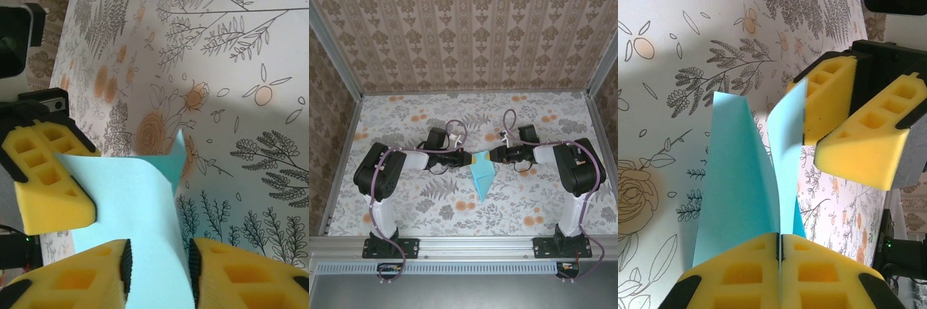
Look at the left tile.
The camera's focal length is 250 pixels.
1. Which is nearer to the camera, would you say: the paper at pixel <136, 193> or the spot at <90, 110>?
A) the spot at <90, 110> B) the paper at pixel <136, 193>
B)
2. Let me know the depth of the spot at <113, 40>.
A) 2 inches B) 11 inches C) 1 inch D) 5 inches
B)
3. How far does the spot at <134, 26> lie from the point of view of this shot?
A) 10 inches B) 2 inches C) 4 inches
A)
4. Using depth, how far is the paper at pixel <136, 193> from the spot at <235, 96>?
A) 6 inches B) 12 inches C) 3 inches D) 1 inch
C)
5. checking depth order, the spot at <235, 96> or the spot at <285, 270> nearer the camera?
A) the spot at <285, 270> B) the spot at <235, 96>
A)
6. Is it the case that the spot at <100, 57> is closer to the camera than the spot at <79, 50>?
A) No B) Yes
B)
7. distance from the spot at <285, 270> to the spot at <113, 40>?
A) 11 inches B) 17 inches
A)
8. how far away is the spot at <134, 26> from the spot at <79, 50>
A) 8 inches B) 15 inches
A)
